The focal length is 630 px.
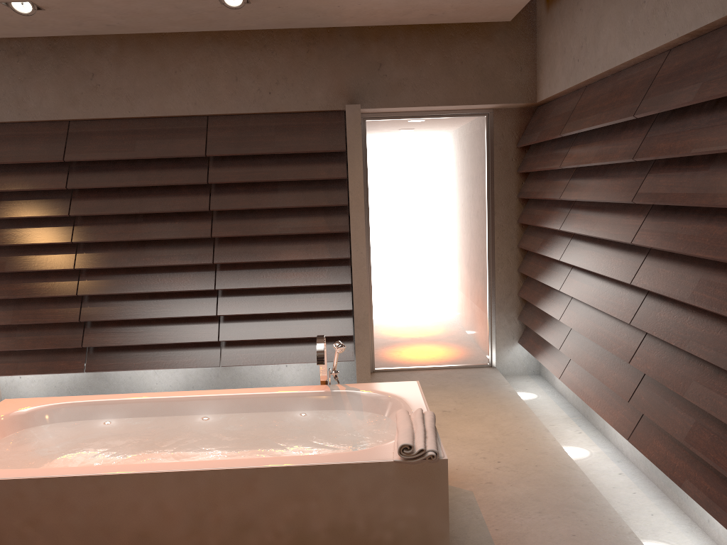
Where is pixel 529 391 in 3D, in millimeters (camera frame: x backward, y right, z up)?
(-4597, 1210, -868)

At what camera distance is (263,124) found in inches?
176

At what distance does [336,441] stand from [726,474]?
1436 mm

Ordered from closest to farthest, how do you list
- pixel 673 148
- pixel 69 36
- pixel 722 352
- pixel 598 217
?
1. pixel 722 352
2. pixel 673 148
3. pixel 598 217
4. pixel 69 36

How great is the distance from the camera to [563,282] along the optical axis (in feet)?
12.8

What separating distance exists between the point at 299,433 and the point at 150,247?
240 centimetres

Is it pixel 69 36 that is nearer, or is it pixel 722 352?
pixel 722 352

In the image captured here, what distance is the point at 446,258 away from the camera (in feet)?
16.0

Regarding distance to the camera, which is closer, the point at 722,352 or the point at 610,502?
the point at 722,352

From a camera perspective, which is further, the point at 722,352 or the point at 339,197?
the point at 339,197

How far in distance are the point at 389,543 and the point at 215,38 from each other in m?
3.53

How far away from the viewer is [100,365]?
458 cm

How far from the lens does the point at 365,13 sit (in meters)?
3.83

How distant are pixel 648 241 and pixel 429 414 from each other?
1.22m

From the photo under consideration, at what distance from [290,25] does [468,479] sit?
2.95 metres

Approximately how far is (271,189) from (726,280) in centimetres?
304

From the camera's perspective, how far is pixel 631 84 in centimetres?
304

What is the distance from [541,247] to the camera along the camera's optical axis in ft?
14.1

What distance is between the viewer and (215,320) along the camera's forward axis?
4615 millimetres

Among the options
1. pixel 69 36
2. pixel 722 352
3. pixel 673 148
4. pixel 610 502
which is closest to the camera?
pixel 722 352

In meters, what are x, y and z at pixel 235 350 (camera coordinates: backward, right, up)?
(-4.62, -0.94, -0.58)

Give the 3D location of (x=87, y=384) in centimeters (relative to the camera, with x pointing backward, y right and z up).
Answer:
(-476, -209, -85)

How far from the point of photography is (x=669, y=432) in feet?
8.55
